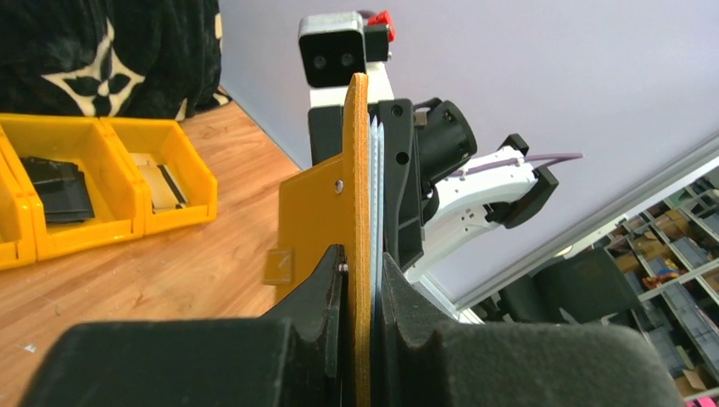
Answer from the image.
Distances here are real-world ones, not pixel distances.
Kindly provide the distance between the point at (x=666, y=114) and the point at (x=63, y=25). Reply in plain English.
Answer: Taking depth into account, the point at (x=666, y=114) and the point at (x=63, y=25) are 97.5 cm apart.
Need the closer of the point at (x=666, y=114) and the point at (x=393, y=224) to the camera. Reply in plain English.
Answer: Between the point at (x=666, y=114) and the point at (x=393, y=224), the lens is nearest to the point at (x=393, y=224).
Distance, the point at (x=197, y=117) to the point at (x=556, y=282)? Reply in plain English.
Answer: The straight-line distance between the point at (x=197, y=117) and the point at (x=556, y=282) is 255.4 cm.
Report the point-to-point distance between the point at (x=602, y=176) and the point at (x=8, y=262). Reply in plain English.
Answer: As the crow flies, the point at (x=602, y=176) to the point at (x=8, y=262) is 96.5 cm.
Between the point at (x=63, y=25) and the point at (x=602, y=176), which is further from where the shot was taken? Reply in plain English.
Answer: Of the two, the point at (x=602, y=176) and the point at (x=63, y=25), the farther is the point at (x=602, y=176).
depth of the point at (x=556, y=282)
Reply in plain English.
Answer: From the viewpoint of this photo, the point at (x=556, y=282) is 254.9 cm away.
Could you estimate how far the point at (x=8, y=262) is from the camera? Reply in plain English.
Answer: From where the picture was taken, the point at (x=8, y=262) is about 39.1 cm away.
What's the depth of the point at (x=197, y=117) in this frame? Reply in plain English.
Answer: The distance from the camera to the point at (x=197, y=117) comes out to 78.6 cm.
